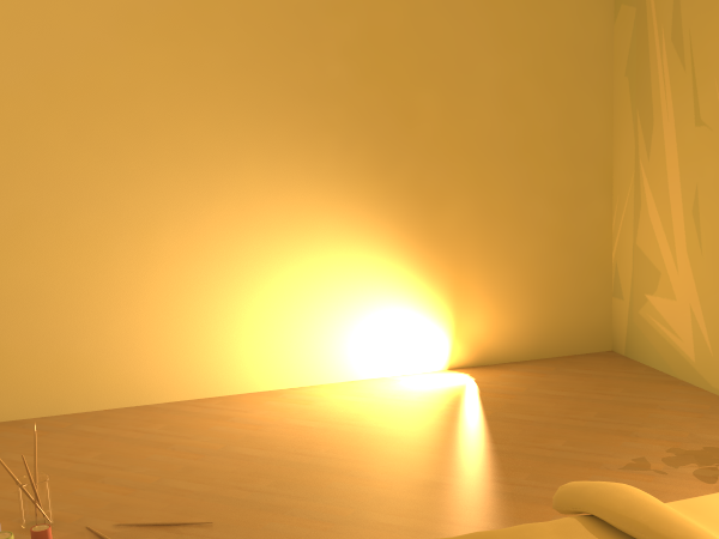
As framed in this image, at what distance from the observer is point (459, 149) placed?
16.3 feet

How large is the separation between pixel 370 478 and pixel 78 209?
5.92ft

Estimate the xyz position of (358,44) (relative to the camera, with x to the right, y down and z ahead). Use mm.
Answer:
(-1, -989, 4778)

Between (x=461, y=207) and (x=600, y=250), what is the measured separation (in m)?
0.77

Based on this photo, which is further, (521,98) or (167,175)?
(521,98)

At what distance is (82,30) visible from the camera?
14.6ft

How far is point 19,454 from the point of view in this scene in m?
4.11

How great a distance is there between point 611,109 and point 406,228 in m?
1.17

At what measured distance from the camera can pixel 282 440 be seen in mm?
4134

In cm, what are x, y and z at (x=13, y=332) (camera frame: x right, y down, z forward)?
(-147, 27, 454)

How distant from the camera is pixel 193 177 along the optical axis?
15.3 feet

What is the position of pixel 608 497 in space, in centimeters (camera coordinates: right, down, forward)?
(50, 46, 212)

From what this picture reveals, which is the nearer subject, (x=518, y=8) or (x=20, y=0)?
(x=20, y=0)

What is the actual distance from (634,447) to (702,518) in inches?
69.1

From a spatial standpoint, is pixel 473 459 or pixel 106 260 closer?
pixel 473 459

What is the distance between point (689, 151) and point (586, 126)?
26.9 inches

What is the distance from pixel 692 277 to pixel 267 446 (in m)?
1.98

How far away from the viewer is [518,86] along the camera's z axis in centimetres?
500

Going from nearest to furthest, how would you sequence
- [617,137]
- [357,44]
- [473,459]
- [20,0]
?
[473,459], [20,0], [357,44], [617,137]

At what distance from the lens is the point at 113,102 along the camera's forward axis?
14.9 ft

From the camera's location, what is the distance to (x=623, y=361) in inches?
201

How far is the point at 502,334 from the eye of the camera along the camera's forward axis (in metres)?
5.16

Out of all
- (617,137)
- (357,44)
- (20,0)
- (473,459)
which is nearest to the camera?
(473,459)
